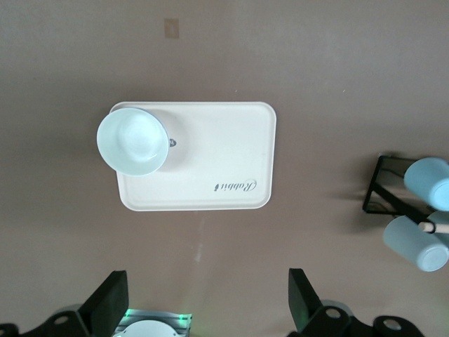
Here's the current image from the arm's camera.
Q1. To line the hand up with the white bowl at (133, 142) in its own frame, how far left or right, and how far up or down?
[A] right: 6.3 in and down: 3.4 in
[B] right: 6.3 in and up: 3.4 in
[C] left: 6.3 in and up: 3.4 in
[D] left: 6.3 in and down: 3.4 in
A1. C

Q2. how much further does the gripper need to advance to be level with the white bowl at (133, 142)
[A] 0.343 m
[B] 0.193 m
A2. A

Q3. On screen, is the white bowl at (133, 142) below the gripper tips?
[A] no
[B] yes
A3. A

